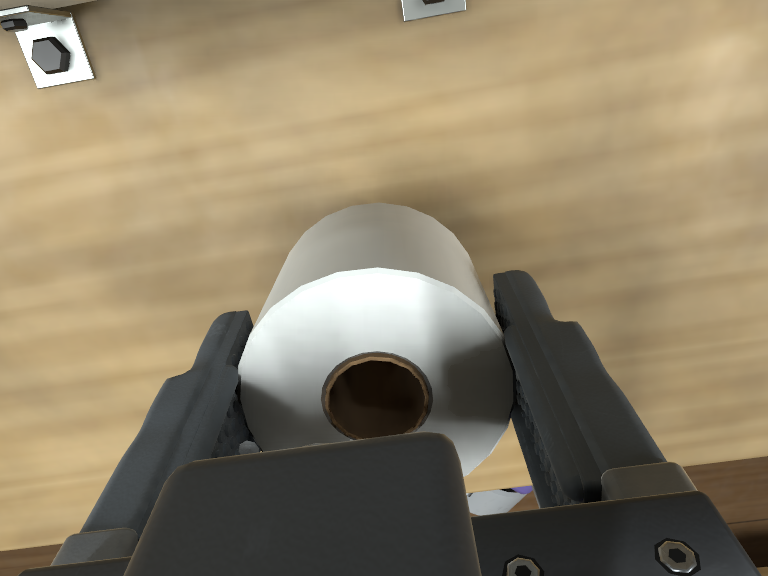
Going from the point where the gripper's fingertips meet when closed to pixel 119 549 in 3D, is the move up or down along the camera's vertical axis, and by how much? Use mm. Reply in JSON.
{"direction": "down", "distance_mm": 29}

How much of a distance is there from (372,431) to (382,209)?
67 mm

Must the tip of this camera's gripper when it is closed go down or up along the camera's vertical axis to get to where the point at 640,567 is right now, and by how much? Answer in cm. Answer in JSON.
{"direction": "down", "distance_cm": 1.9}

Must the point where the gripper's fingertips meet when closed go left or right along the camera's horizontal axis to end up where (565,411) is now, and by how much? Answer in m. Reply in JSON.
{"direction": "right", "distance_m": 0.036}

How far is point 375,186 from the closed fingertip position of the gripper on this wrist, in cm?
7.2

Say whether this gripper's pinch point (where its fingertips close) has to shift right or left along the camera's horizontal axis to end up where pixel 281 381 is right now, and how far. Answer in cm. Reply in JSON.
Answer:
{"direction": "left", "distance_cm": 2.3}

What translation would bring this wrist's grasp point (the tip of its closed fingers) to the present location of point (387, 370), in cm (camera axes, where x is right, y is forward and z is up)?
(0.3, 0.6, -1.3)

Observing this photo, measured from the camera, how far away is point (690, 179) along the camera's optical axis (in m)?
0.206

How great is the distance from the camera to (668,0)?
18.1 cm

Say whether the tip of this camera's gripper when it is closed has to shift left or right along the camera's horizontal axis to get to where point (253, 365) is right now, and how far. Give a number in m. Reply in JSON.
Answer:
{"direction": "left", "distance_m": 0.029}

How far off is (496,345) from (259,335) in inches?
2.21

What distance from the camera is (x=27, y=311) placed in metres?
0.229

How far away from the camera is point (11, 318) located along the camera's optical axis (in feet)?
0.755

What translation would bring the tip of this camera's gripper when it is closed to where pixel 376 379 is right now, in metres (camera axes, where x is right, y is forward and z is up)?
(0.000, 0.002, -0.015)

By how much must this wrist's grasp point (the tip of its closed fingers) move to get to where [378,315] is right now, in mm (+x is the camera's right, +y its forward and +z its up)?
(1, -37, 7)

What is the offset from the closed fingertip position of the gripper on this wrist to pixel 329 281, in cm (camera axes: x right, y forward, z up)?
(-1.0, -4.0, 1.4)

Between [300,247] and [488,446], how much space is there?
3.06 inches

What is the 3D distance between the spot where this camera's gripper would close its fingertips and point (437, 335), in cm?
3.8

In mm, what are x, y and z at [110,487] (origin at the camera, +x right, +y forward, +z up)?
(-51, 98, -37)

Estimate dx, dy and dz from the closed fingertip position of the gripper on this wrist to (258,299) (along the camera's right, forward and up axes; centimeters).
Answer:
(-5.2, 6.9, 0.8)
